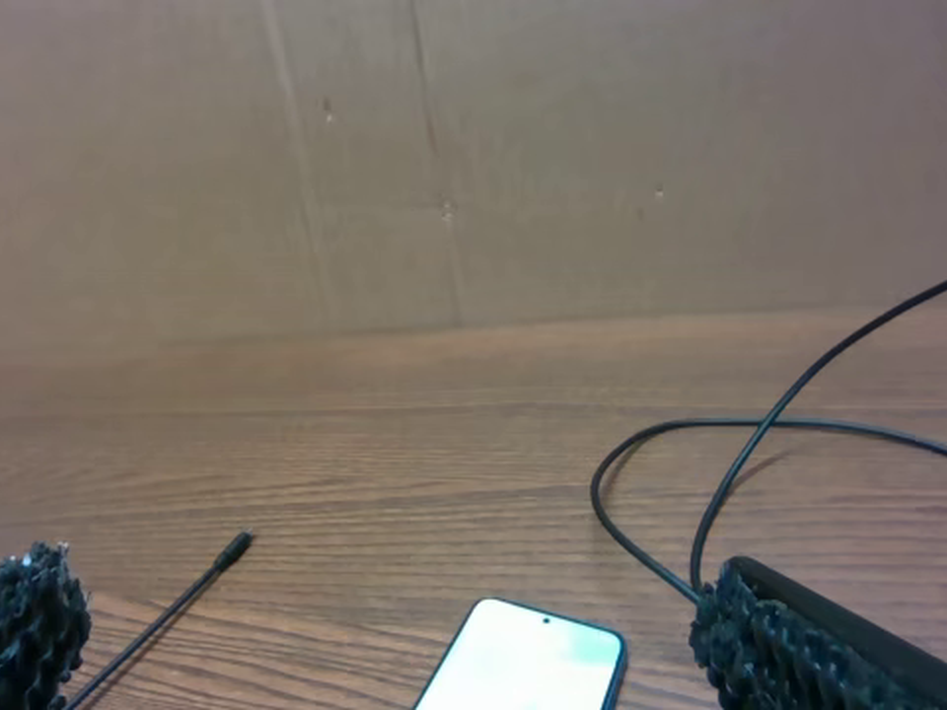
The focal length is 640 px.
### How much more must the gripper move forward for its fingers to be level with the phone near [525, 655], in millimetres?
I'd say 129 millimetres.

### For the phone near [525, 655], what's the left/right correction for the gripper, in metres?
Probably 0.053 metres right.

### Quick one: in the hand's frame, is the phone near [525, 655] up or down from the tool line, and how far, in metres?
You'd move 0.167 metres down.

